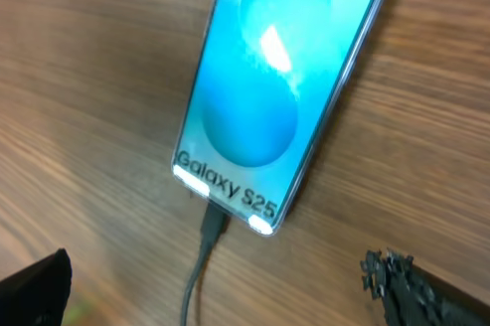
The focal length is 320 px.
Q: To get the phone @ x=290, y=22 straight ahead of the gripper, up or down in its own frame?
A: Up.
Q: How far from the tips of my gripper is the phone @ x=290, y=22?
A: About 10 cm.
